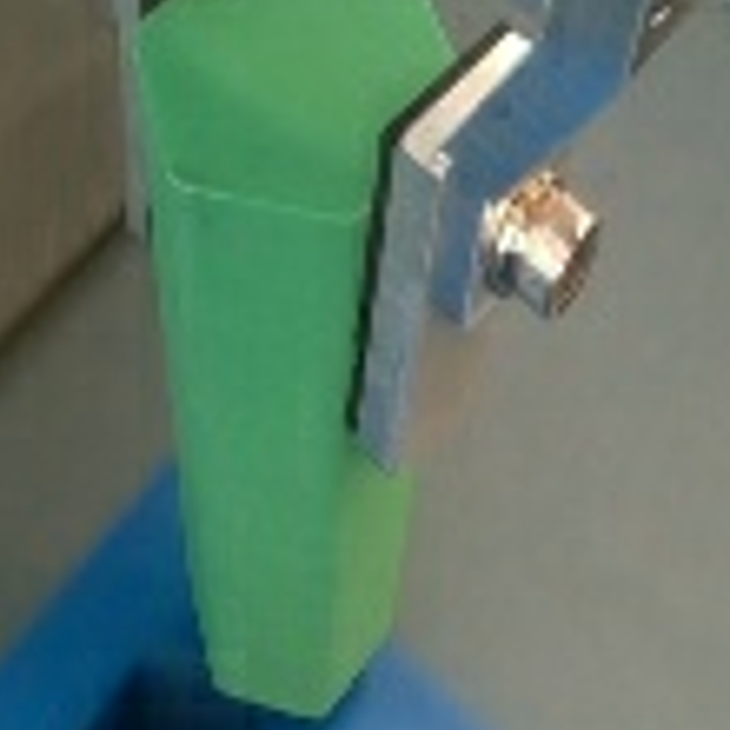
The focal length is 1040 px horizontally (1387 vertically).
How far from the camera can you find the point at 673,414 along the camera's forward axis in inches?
12.93

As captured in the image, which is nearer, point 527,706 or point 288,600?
point 288,600

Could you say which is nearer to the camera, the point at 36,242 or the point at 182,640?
the point at 182,640

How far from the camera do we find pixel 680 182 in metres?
0.378

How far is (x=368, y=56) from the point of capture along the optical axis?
0.139 metres

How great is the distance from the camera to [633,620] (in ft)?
0.956

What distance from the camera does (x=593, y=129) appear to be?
38.6 cm

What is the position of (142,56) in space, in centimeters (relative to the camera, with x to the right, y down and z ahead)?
(-2.9, -3.0, 13.5)

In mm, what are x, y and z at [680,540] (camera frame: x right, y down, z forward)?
(88, 38, 306)

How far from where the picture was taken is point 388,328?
0.426ft

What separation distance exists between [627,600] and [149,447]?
137 mm

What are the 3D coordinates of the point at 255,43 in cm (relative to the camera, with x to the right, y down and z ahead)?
(-1.5, -3.1, 13.8)

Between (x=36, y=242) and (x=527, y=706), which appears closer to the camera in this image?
(x=527, y=706)

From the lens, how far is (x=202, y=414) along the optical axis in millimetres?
148

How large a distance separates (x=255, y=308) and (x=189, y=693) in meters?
0.103

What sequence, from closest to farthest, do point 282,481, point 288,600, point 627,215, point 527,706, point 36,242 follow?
point 282,481, point 288,600, point 527,706, point 36,242, point 627,215

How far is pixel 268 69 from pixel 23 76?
0.197m

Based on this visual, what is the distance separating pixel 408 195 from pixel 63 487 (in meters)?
0.192

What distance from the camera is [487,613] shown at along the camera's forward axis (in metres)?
0.286

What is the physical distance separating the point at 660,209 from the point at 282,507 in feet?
0.808

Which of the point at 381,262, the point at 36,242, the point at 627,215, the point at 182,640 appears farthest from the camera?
the point at 627,215

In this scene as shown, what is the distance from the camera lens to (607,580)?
0.297 metres

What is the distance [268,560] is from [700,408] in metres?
0.201
